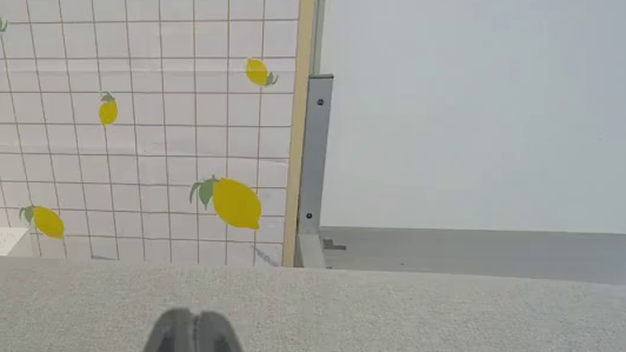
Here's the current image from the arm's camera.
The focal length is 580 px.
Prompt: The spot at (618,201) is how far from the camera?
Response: Roughly 125.4 cm

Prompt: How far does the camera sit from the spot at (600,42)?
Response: Roughly 113.7 cm

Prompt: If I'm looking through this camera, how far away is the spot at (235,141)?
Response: Roughly 95.6 cm

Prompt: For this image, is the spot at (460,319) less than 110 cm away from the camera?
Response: Yes

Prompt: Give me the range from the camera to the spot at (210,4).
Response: Roughly 87.7 cm

